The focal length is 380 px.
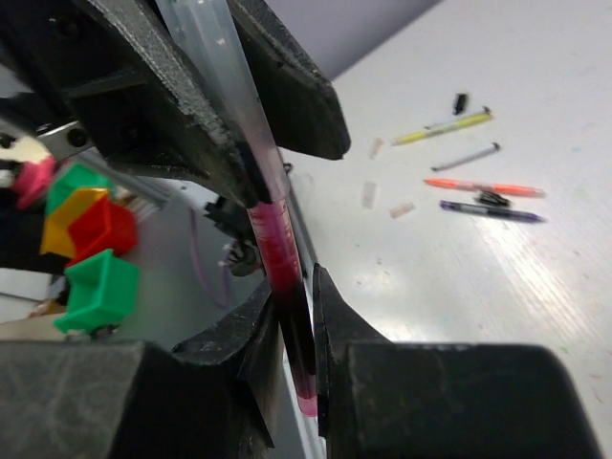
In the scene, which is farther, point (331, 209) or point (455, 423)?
point (331, 209)

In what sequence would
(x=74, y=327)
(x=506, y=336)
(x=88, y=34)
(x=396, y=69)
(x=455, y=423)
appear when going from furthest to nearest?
(x=74, y=327) → (x=396, y=69) → (x=506, y=336) → (x=88, y=34) → (x=455, y=423)

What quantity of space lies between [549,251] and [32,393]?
1.550 feet

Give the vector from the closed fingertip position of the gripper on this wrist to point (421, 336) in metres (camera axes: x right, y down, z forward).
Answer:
(0.133, 0.110, 0.295)

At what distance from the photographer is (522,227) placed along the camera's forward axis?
0.434m

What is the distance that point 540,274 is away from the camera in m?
0.404

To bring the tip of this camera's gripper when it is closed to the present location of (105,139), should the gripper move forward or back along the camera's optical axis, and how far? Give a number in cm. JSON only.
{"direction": "back", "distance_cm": 3.7}

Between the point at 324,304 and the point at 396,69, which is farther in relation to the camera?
the point at 396,69

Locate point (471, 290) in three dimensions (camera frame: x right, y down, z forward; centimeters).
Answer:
(18.5, 7.3, 43.6)

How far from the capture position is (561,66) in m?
0.492

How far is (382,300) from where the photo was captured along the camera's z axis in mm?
489

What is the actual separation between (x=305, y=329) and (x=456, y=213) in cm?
41.1

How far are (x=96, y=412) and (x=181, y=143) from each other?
0.059m

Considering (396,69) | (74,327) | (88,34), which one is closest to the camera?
(88,34)

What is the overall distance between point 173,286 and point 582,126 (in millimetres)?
691

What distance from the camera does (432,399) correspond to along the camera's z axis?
31 millimetres

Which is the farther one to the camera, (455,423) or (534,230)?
(534,230)

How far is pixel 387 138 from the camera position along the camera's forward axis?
1.956 feet

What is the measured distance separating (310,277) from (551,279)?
30.4 centimetres

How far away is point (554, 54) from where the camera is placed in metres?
0.504

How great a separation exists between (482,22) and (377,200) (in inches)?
13.34

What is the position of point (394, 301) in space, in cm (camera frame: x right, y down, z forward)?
(10.4, 9.5, 48.0)

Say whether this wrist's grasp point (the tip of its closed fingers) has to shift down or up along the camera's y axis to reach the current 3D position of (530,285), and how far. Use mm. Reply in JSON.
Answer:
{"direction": "down", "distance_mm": 45}

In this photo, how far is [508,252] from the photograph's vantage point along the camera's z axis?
1.415 ft

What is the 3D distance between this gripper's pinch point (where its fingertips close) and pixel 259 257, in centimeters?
47.5

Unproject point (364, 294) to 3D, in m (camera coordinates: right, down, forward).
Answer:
(0.069, 0.089, 0.506)

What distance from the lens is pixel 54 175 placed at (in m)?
1.233
